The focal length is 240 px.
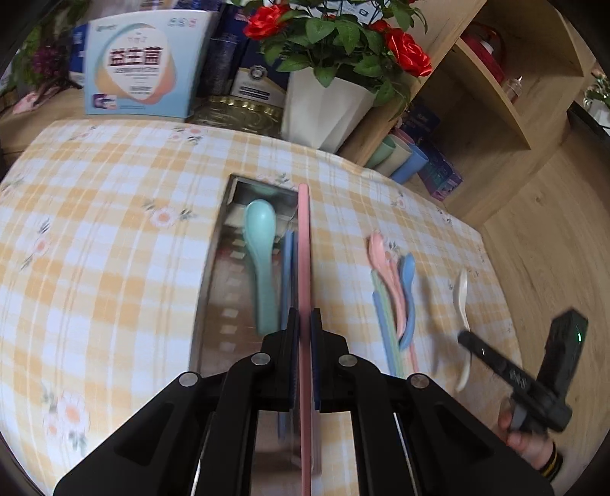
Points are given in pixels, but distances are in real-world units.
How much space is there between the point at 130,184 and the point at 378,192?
417 mm

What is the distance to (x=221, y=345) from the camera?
18.3 centimetres

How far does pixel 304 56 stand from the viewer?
0.253 metres

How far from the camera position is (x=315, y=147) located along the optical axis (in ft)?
1.371

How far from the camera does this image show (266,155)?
0.356 meters

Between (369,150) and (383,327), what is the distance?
31.9 cm

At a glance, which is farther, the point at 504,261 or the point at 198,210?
the point at 504,261

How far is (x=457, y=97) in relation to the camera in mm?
559

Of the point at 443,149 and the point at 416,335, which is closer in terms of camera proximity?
the point at 416,335

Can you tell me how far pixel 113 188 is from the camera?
0.210 m

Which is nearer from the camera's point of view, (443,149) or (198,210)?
(198,210)

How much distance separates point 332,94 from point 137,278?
36.2cm

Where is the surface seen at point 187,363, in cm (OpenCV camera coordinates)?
(-9.7, 9.2, 16.3)

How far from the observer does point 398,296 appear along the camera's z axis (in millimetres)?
290

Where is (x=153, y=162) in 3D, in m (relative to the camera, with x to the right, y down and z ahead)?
(-0.206, -0.125, 0.257)

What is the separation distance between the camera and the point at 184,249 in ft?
0.714

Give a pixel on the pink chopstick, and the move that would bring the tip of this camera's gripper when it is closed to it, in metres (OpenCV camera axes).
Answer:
(304, 260), offset (0.001, -0.031, 0.010)

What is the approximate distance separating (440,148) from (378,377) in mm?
878

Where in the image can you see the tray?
(214, 267)
